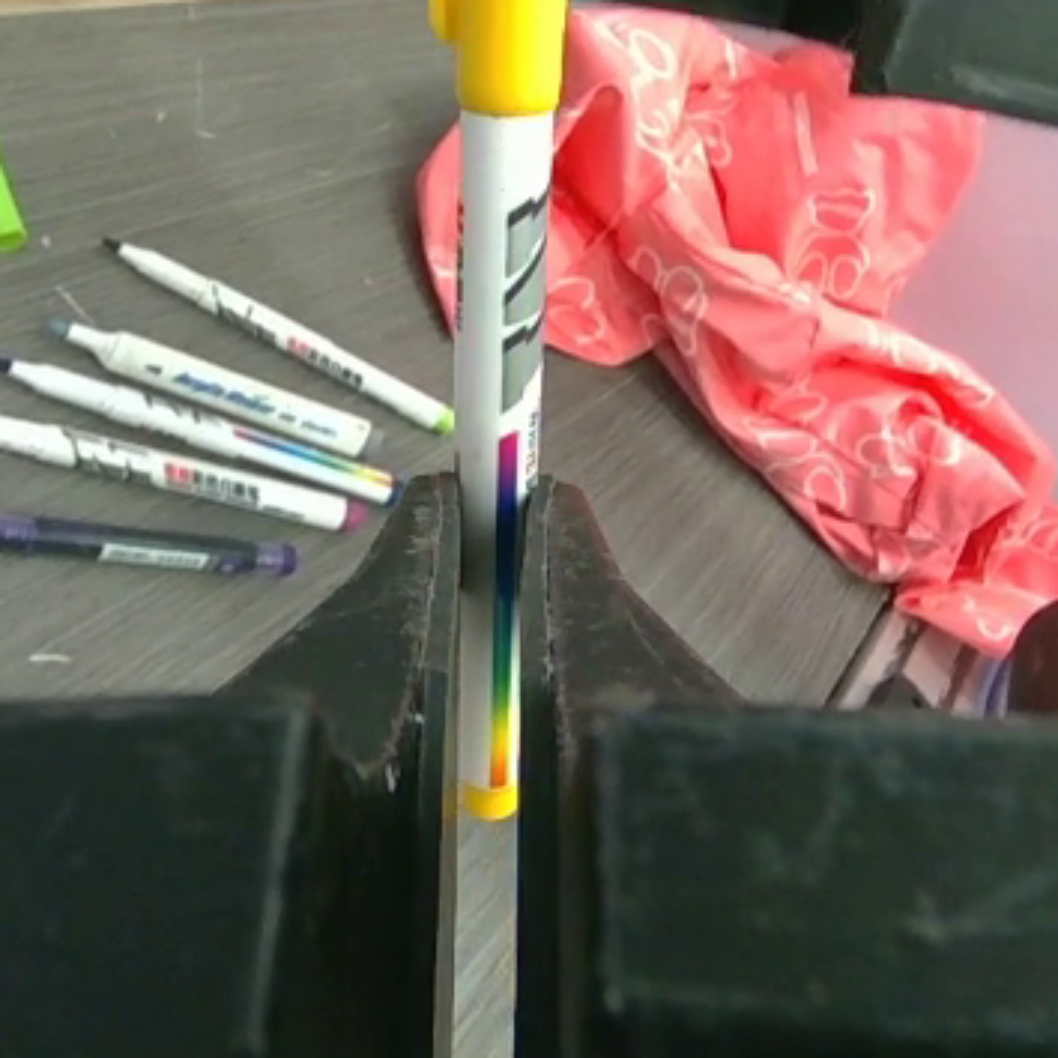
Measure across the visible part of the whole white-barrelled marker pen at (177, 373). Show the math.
Real span ~ 10.7 cm
Edges: (50, 327), (372, 445)
Span in the image = sqrt((372 - 50)**2 + (445 - 327)**2) = 343 px
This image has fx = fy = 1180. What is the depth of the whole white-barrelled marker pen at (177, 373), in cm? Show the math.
Depth = focal length * real span / span in the image = 1180 * 10.7 / 343 = 36.8 cm
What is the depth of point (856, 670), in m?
0.503
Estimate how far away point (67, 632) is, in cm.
29.4
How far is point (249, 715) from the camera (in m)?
0.035
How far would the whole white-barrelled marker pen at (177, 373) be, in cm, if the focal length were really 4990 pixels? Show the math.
Depth = focal length * real span / span in the image = 4990 * 10.7 / 343 = 155.7 cm
